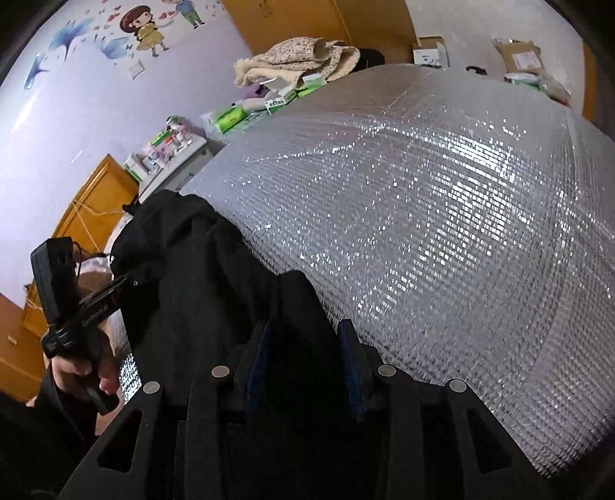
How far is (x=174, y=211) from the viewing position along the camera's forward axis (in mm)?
240

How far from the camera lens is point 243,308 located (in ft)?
0.52

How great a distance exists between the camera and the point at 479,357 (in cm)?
9.4

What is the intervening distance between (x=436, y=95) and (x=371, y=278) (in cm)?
28.9

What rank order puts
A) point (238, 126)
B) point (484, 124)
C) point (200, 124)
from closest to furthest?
point (484, 124) < point (238, 126) < point (200, 124)

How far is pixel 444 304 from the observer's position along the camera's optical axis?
0.12 metres

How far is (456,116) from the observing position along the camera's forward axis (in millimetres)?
189

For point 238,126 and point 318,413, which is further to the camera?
point 238,126

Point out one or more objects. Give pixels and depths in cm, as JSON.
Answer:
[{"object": "silver quilted mat", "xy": [442, 200], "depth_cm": 14.9}]

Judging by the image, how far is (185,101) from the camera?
1044mm

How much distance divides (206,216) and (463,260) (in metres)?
0.22

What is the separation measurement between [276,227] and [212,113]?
878 mm

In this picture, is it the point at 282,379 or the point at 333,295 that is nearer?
the point at 282,379

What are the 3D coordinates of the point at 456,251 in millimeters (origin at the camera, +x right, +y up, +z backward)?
(94, 8, -129)

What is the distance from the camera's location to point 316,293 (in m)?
0.15

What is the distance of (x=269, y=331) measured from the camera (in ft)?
0.37

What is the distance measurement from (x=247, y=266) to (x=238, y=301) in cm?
2.8

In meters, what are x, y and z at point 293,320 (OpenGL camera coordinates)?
(-0.007, -0.033, -0.141)
